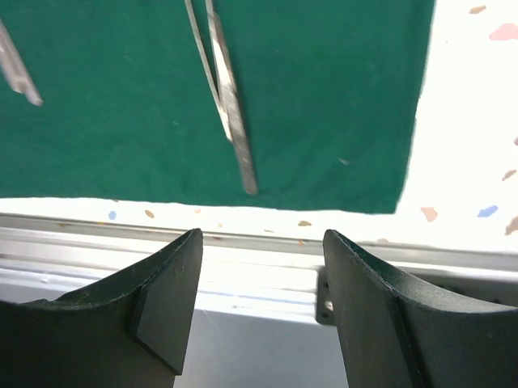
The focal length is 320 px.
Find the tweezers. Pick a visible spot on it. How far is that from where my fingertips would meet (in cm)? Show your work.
Where the fingertips would meet: pixel (262, 237), depth ≈ 14.9 cm
Tweezers: pixel (225, 94), depth ≈ 22.7 cm
Forward = object depth - fingertip depth = 22.7 - 14.9 = 7.8 cm
Right of the fingertips ≈ -2.7 cm
Down from the fingertips ≈ -9.2 cm
Distance = √(forward² + right² + down²) = √(7.8² + (-2.7)² + (-9.2)²) = 12.4 cm
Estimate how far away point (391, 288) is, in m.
0.08
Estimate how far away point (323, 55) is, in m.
0.21
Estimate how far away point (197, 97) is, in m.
0.24
